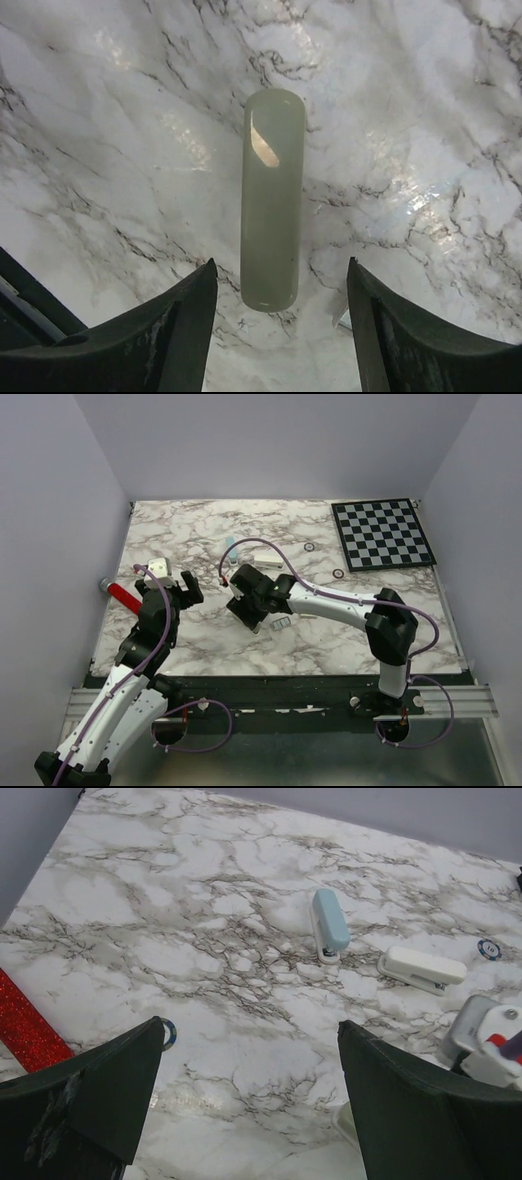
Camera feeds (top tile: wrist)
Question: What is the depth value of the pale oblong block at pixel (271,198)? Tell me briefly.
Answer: I'd estimate 15.6 centimeters.

